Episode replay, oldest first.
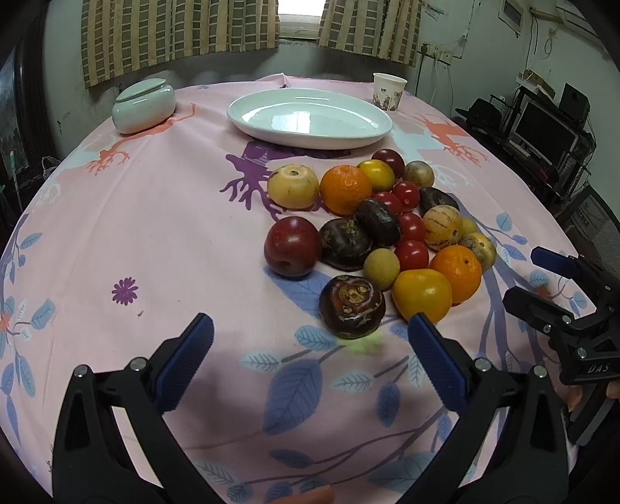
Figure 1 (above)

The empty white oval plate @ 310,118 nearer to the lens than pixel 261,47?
yes
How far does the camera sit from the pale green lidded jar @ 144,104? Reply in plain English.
Its depth is about 29.2 cm.
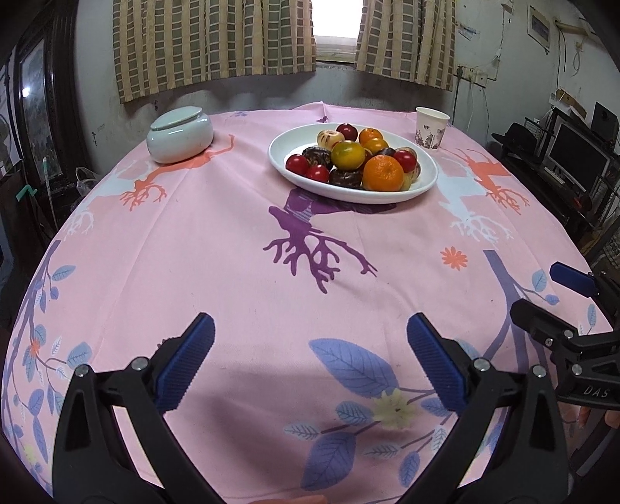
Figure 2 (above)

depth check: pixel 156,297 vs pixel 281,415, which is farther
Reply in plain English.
Farther: pixel 156,297
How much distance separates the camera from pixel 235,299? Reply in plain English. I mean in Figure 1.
Maybe 15.1 cm.
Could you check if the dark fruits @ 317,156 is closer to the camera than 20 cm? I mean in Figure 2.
no
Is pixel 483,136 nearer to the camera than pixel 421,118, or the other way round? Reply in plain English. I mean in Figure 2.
That's pixel 421,118.
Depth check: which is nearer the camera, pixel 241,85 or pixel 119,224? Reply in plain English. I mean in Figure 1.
pixel 119,224
